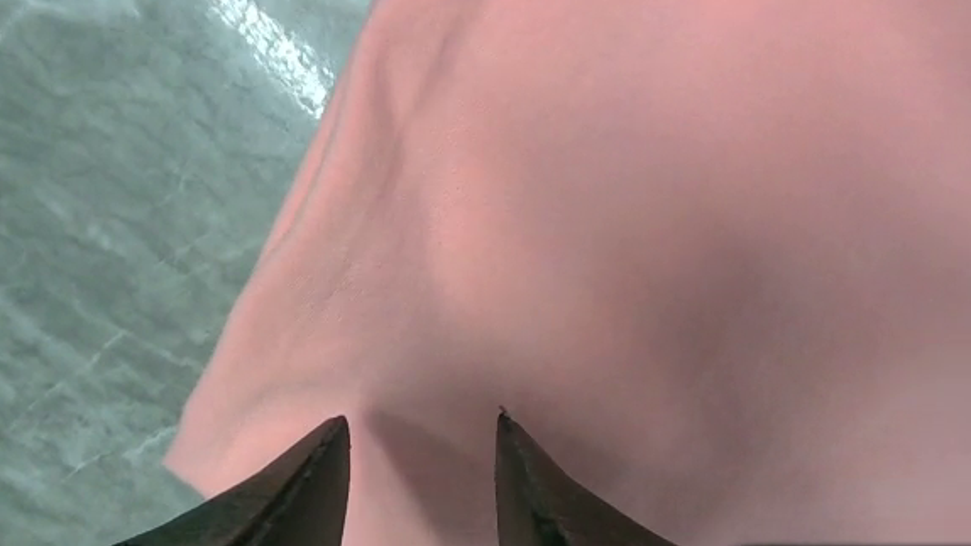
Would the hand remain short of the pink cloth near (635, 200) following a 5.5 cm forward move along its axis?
no
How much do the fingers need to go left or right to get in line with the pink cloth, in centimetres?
right: 4.3 cm
